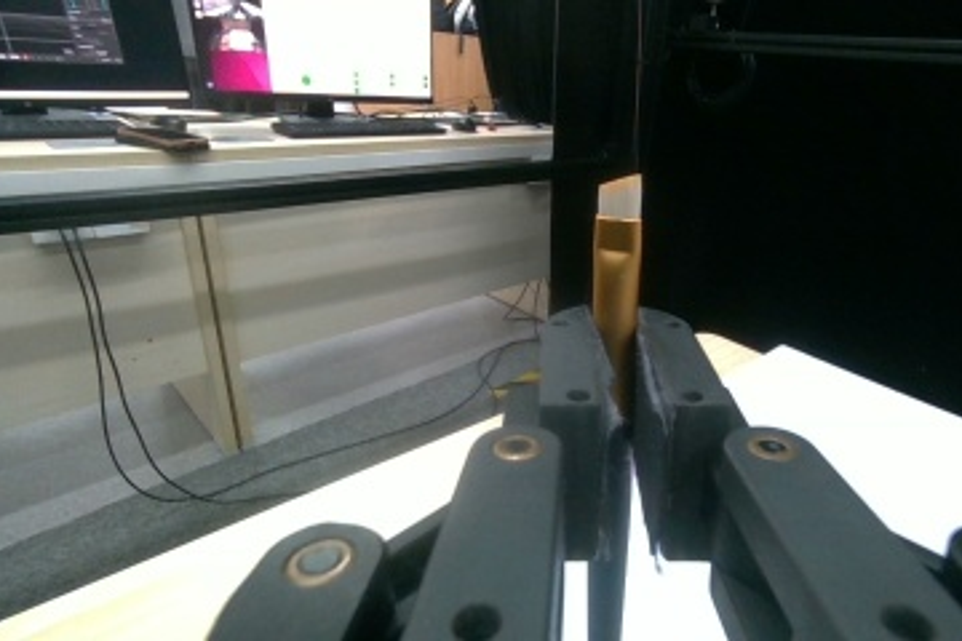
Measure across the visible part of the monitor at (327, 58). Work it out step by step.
True span ≈ 60.4 cm
Edge pixels: (199, 58), (431, 58)
Apparent span = 431 − 199 = 232 px
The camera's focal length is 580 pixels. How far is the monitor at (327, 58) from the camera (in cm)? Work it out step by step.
Depth = focal length × true span / apparent span = 580 × 60.4 / 232 = 151.0 cm
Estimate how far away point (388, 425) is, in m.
1.692
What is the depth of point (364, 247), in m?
1.552
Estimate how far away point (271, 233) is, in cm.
136.5
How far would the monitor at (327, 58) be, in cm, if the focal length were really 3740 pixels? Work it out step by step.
Depth = focal length × true span / apparent span = 3740 × 60.4 / 232 = 973.7 cm
